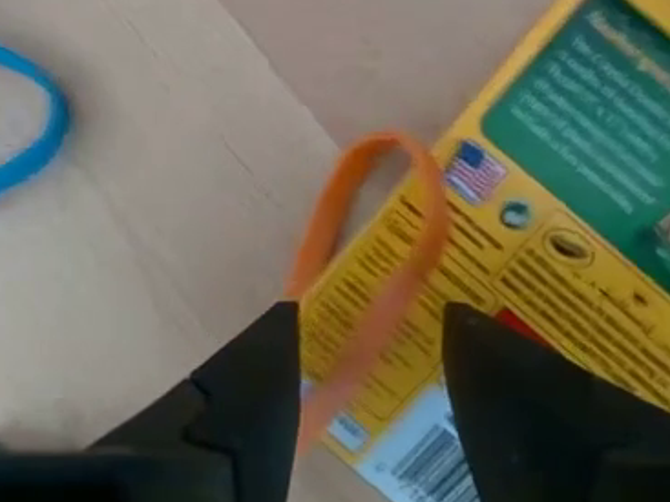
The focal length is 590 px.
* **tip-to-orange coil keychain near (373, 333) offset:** 0.1cm left, 0.3cm down, 0.4cm forward
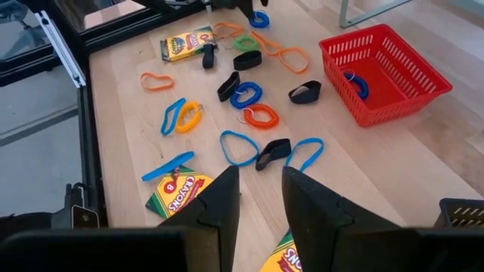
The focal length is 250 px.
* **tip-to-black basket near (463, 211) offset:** 20.4cm right, 9.6cm down, 9.9cm forward
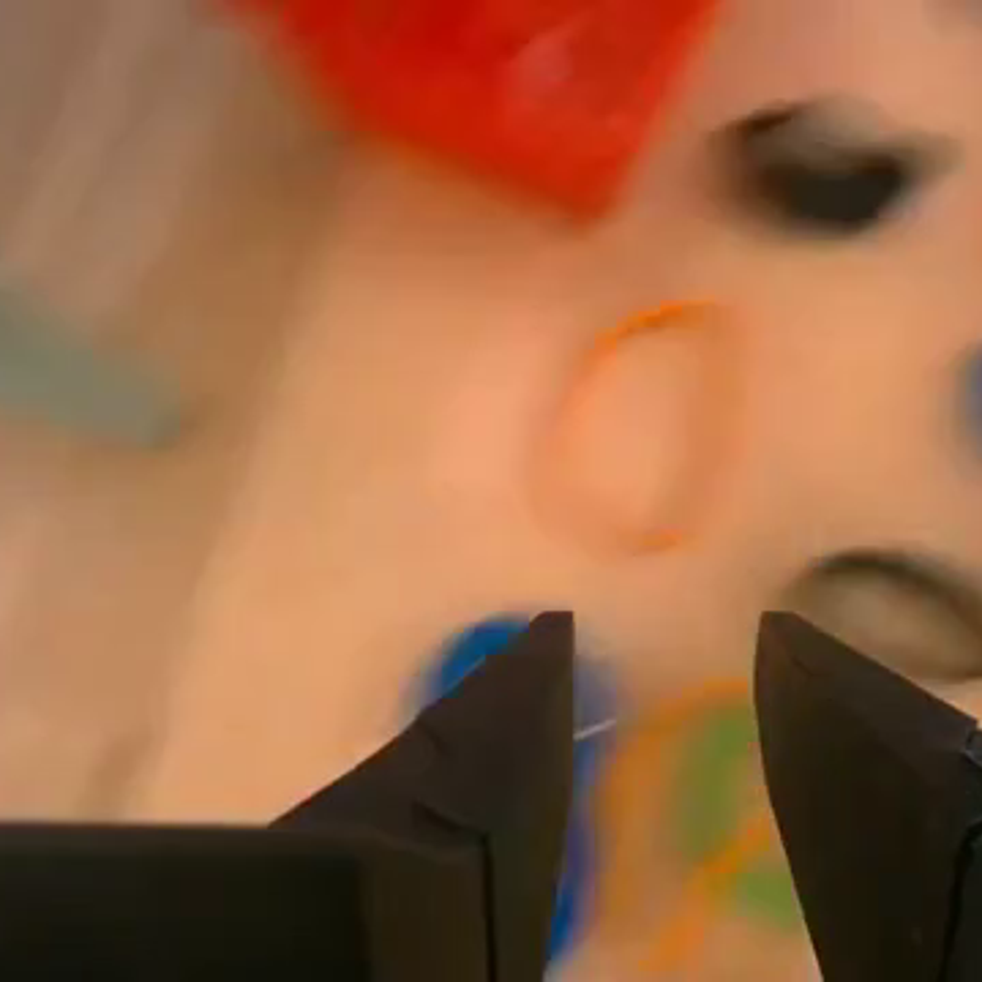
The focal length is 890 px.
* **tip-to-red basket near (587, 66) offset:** 0.9cm left, 8.8cm up, 19.9cm forward
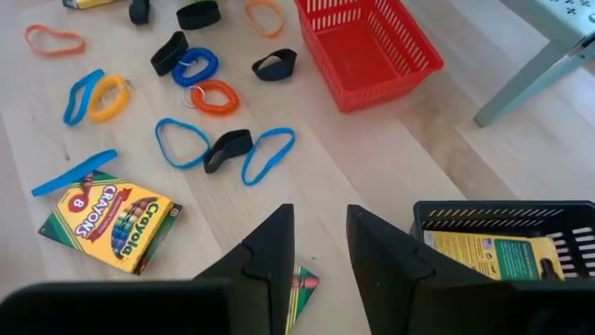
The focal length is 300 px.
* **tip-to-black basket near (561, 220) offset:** 22.3cm right, 8.2cm down, 13.5cm forward
